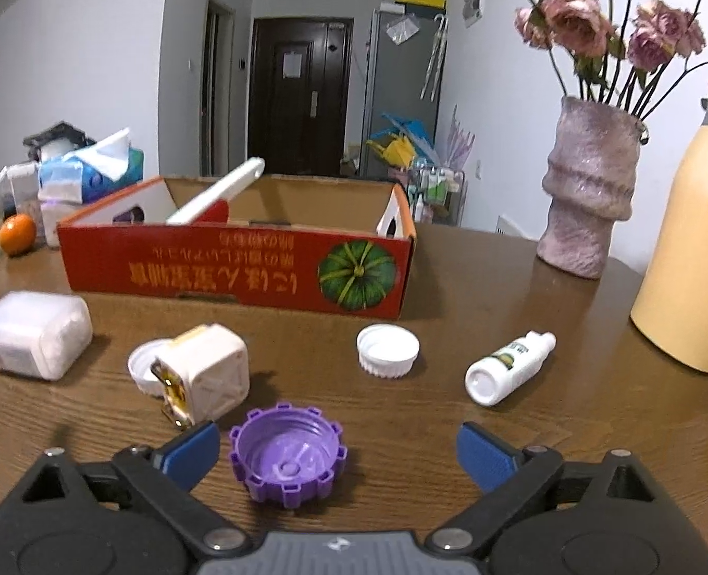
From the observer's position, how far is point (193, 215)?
1.096 ft

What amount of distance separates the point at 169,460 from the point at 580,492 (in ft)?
0.346

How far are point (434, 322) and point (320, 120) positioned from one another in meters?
4.473

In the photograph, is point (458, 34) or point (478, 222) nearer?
point (478, 222)

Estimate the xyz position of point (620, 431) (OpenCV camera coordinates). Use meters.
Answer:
(0.184, 0.091, 0.205)

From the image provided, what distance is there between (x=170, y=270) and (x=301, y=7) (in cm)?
469.5

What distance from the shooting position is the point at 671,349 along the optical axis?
296 mm

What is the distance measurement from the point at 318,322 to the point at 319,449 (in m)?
0.142

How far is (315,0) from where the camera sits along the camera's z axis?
359.3 cm

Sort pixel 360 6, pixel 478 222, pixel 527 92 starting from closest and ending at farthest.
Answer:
pixel 527 92
pixel 478 222
pixel 360 6

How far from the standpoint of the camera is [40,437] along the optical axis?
0.510ft

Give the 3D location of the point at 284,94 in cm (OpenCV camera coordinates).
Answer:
(-78.3, -229.8, 412.0)

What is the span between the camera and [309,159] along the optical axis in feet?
14.722

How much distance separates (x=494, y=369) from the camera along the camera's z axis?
216 mm

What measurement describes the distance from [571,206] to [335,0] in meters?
4.545

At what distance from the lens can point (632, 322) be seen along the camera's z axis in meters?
0.362

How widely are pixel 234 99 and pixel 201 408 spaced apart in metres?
4.316

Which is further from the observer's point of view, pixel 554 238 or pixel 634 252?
pixel 634 252

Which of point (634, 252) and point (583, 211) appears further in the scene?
point (634, 252)

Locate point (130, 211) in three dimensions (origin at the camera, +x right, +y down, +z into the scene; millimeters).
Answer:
(-261, -97, 399)

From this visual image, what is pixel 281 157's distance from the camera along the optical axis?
446.2 cm

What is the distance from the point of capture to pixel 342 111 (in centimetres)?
424.9

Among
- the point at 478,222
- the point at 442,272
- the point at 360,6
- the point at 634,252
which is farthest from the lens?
the point at 360,6
